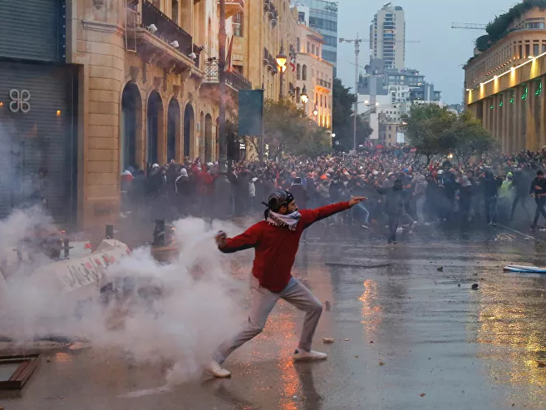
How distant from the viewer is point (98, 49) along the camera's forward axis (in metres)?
22.1

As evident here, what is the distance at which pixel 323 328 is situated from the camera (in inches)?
368

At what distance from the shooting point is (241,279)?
13.3m

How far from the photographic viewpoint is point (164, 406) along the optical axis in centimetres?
639

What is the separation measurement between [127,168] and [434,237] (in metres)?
11.0

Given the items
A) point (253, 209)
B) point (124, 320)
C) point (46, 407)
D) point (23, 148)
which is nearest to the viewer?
point (46, 407)

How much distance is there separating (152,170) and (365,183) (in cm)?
651

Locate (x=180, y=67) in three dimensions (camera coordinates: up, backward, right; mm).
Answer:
(5105, -31740, -3426)

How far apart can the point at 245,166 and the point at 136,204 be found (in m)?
12.1

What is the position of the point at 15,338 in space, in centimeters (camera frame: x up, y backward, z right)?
(-136, -876, -261)

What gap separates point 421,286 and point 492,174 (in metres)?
12.3

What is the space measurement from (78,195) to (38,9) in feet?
15.7

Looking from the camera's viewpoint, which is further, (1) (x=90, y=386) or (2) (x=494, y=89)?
(2) (x=494, y=89)

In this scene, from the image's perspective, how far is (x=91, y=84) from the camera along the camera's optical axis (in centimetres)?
2227

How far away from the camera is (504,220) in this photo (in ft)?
82.9

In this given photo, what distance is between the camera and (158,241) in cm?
1702

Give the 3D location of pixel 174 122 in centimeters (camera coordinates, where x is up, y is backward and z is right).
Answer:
(321, -3328, -385)

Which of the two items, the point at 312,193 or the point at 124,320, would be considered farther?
the point at 312,193

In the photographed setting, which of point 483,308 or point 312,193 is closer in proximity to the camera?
point 483,308

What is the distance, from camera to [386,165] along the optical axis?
190 feet

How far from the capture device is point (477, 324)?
371 inches

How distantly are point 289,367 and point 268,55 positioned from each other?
54420mm

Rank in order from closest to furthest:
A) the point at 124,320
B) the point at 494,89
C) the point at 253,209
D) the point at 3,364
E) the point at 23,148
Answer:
the point at 3,364 → the point at 124,320 → the point at 23,148 → the point at 253,209 → the point at 494,89
